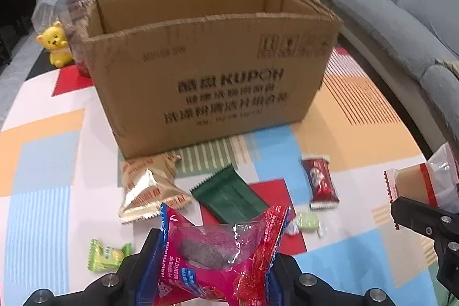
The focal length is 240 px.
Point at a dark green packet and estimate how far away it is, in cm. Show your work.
Location: (231, 199)
Endpoints: (212, 214), (246, 183)
Span in the image = √((246 - 212)² + (214 - 183)²) = 46 px
Physical span ≈ 4.8 cm
Depth = focal length · physical span / span in the image = 240 · 4.8 / 46 = 25.0 cm
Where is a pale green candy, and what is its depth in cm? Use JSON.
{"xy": [306, 222], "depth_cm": 22.7}
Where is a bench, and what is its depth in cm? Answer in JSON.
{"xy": [45, 157], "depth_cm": 27.2}
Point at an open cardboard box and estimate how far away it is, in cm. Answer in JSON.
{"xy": [211, 78], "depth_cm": 19.8}
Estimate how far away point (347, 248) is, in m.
0.222
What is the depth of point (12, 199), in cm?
23.9
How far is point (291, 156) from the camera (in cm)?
27.8
